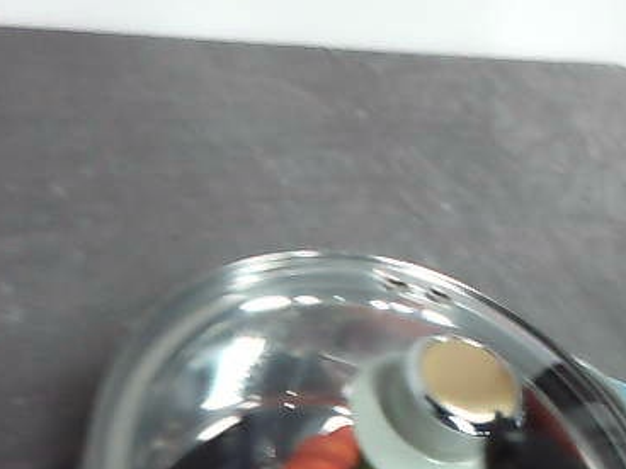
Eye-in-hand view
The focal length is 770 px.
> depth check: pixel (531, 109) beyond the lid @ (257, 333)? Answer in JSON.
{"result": true}
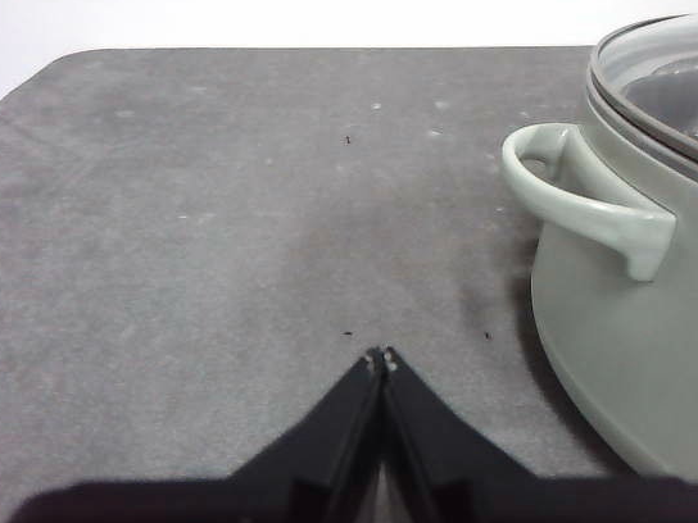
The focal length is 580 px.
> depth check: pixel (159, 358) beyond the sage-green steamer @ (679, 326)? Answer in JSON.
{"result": true}
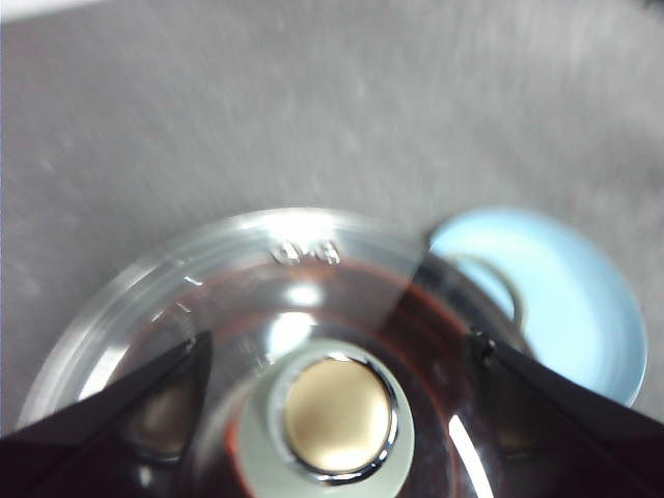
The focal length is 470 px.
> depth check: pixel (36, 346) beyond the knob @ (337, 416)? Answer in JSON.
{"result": true}
